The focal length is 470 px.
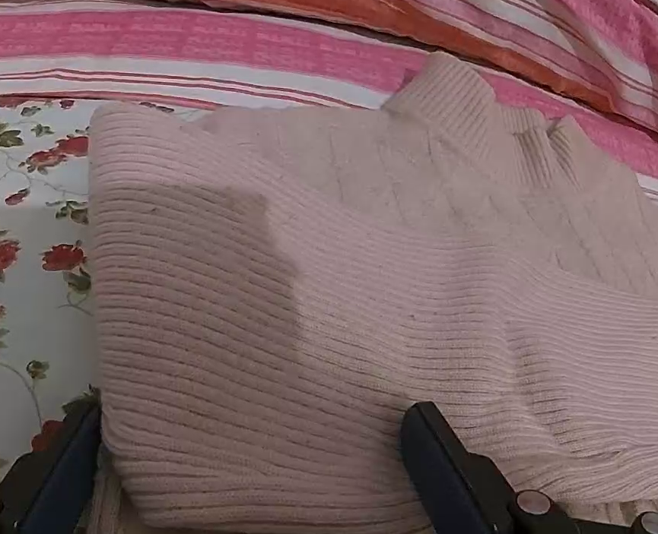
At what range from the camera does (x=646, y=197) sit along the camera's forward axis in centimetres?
27.1

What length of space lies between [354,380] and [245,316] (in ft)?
0.103

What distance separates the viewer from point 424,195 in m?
0.197

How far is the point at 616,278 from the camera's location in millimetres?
200

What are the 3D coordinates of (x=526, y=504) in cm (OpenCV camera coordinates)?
(3.9, 4.3, 7.3)

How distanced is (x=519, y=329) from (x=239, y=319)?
0.094m

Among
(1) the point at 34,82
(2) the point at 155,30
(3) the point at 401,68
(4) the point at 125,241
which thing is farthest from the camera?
(3) the point at 401,68

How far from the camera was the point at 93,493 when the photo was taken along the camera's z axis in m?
0.086

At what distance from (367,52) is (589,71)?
179 mm

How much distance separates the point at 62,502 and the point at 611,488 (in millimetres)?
148

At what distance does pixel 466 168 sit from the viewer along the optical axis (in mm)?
221

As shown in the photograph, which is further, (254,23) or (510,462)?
(254,23)

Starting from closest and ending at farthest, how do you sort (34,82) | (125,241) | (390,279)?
(125,241)
(390,279)
(34,82)

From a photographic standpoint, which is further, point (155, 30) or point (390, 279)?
point (155, 30)

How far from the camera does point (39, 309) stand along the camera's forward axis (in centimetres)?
11.8

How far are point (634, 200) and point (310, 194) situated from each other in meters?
0.232

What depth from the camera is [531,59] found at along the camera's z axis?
298mm

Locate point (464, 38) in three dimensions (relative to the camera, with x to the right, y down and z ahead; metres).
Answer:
(0.099, -0.158, 0.288)

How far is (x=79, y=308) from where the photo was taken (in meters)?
0.123

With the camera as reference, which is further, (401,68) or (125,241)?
(401,68)

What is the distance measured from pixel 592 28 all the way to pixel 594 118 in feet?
0.255

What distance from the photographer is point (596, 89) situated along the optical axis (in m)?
0.310

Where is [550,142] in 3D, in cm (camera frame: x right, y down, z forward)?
(14.0, -7.7, 26.1)
